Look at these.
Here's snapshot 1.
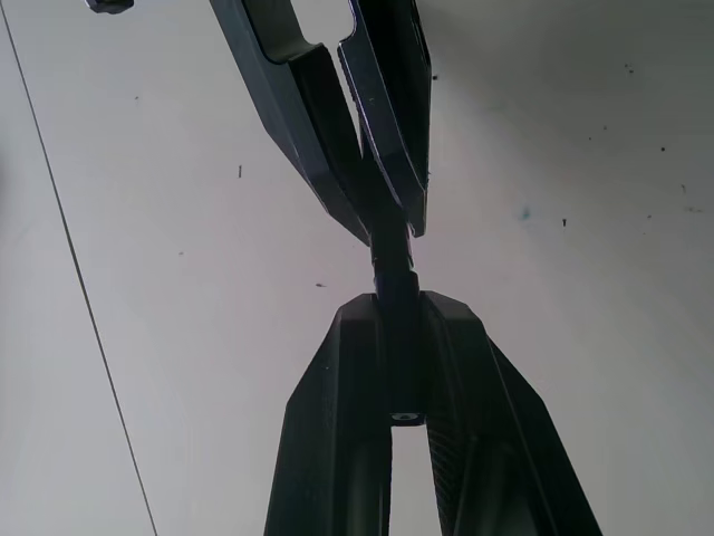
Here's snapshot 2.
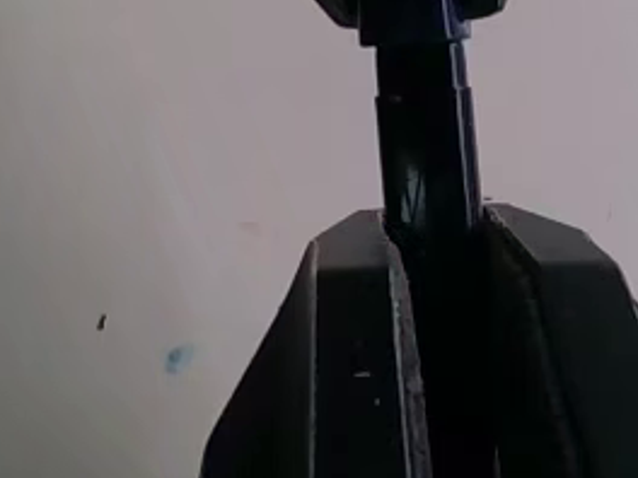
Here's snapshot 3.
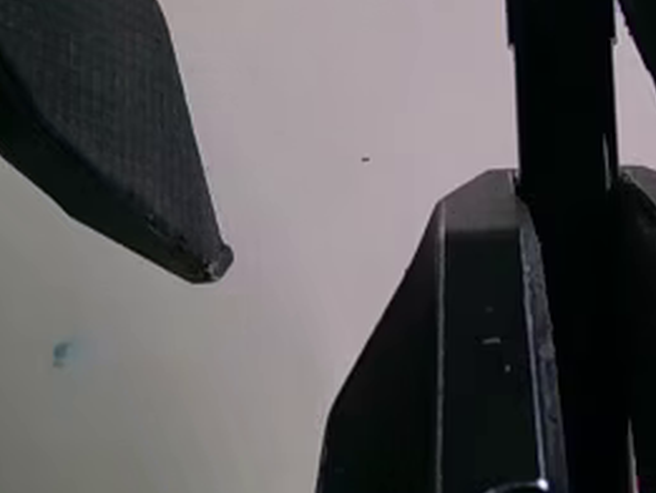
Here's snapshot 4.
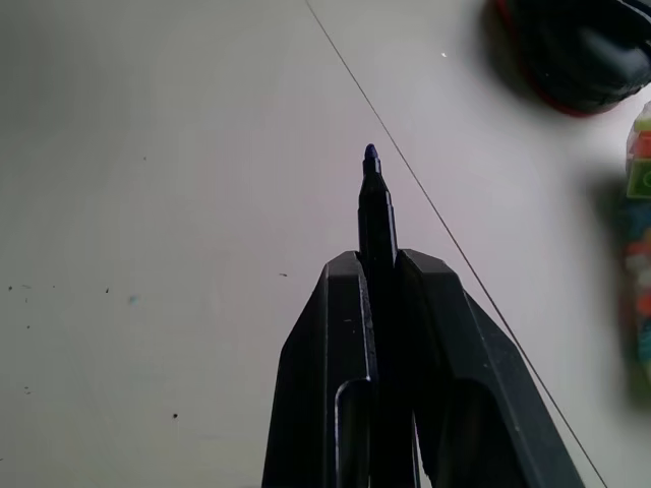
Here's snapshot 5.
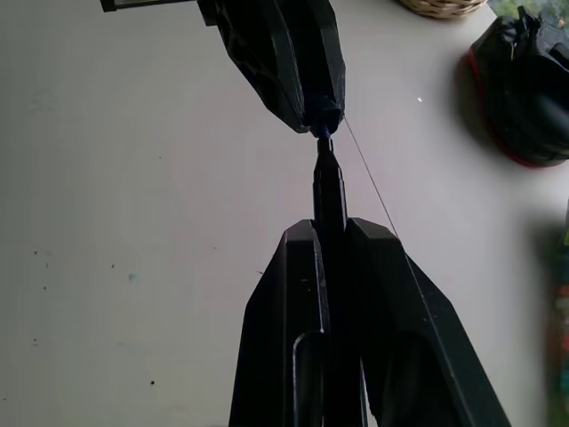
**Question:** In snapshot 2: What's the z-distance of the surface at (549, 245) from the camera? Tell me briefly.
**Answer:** 8.3 cm, roughly.

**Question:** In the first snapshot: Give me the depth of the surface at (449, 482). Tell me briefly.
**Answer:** 6.9 cm, roughly.

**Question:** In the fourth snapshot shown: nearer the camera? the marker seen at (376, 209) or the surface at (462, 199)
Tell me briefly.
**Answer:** The marker seen at (376, 209), it seems.

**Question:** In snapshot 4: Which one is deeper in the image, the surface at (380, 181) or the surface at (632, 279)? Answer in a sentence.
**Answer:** The surface at (632, 279) is the more distant one.

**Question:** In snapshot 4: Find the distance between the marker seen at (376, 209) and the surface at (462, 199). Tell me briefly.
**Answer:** About 21.1 cm apart.

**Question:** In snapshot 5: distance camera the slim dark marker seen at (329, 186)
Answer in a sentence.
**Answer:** That's 9.8 cm.

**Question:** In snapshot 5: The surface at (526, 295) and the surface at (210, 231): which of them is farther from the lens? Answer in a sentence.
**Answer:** The surface at (526, 295) is the farther one.

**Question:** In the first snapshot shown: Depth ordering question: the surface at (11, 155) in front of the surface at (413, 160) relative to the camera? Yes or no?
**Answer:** no

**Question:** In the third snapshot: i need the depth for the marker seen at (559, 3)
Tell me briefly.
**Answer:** Depth: 8.4 cm.

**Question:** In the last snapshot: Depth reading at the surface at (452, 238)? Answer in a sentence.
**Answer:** It's roughly 29.4 cm from the lens.

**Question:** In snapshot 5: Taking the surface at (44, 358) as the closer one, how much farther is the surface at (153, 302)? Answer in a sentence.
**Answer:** The gap is 2.9 cm.

